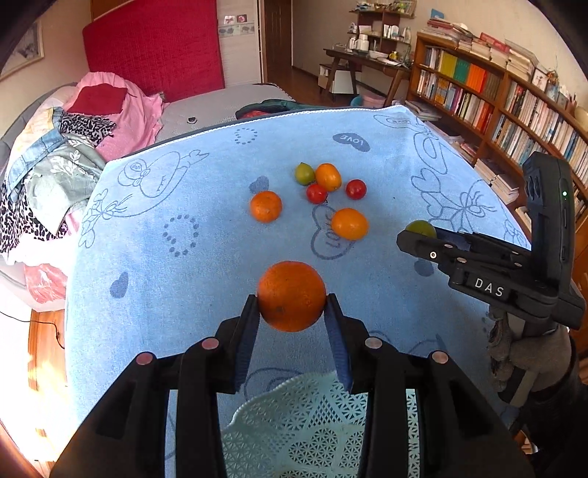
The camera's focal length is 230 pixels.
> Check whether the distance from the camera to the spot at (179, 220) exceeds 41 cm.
nope
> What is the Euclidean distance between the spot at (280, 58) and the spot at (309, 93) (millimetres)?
It's about 2254 mm.
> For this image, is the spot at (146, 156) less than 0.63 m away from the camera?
yep
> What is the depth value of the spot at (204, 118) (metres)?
I'd say 1.263 m.
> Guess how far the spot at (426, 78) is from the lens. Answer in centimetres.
I'd estimate 119.1 cm.
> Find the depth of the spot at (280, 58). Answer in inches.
Estimated at 145.9 in.
